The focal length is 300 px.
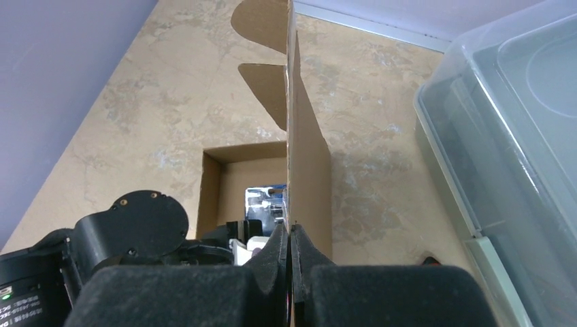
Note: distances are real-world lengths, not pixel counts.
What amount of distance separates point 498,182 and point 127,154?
56.2 cm

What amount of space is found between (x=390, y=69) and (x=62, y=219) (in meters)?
0.63

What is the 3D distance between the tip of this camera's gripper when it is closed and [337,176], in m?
0.30

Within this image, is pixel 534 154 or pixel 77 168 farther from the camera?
pixel 77 168

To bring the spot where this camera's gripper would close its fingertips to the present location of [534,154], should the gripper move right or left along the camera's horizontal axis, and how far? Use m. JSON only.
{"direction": "right", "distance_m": 0.166}

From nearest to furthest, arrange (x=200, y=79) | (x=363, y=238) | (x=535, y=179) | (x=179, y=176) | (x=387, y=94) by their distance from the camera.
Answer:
(x=535, y=179) < (x=363, y=238) < (x=387, y=94) < (x=179, y=176) < (x=200, y=79)

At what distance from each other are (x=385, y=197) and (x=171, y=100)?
414 millimetres

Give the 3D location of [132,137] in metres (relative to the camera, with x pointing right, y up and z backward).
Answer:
(-0.301, 0.056, -0.547)

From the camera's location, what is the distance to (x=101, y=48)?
1.919 feet

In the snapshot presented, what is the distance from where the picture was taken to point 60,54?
52.9 centimetres

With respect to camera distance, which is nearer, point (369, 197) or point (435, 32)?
point (369, 197)

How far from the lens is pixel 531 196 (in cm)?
20.2

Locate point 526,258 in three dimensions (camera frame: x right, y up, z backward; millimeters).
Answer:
(184, -72, -231)

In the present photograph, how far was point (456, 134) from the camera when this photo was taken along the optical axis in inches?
11.72

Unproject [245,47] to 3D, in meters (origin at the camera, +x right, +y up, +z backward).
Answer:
(-0.089, 0.219, -0.537)

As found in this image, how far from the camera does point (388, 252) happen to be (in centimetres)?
39.8

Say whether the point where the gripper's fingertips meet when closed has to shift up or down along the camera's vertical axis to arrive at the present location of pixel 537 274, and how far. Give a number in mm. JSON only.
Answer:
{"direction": "down", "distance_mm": 55}

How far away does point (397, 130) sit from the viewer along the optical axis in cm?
43.5

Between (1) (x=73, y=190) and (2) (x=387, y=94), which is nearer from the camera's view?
(2) (x=387, y=94)

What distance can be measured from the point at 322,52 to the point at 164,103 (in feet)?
0.99

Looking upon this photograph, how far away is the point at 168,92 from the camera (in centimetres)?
55.2

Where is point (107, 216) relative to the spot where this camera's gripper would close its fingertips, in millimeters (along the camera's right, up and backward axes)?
(-125, -8, -51)

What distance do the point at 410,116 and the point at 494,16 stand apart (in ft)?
0.54

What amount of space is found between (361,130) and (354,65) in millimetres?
113

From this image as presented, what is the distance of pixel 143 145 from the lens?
0.54 meters

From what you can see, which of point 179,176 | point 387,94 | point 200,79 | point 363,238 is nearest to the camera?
point 363,238

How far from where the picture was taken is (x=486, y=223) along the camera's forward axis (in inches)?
10.67
